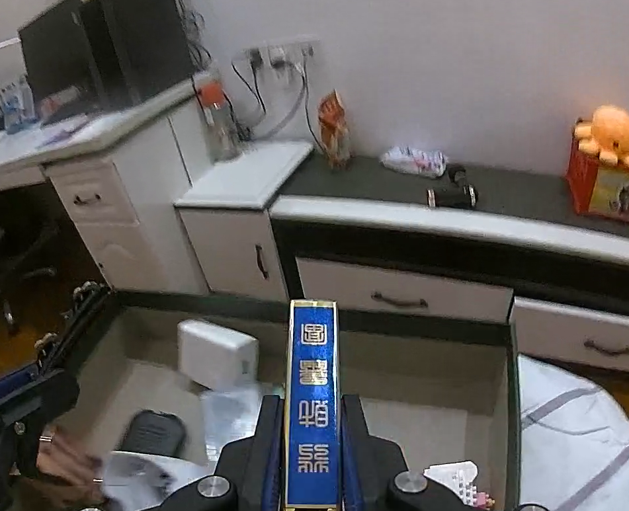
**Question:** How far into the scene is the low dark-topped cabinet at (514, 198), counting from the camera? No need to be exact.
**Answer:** 97 cm

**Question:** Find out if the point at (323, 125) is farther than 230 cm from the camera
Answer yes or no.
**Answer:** no

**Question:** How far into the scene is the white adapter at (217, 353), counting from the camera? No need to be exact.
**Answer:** 25 cm

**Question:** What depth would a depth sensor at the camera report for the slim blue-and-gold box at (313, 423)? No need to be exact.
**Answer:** 10 cm

